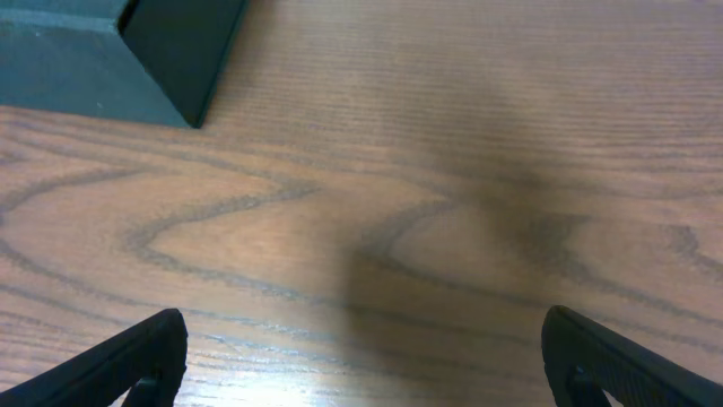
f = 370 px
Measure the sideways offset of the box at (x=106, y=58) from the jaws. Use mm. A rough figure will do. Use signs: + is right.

-124

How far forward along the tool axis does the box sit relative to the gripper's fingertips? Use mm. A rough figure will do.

118

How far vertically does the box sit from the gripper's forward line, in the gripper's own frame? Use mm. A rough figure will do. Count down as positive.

-61

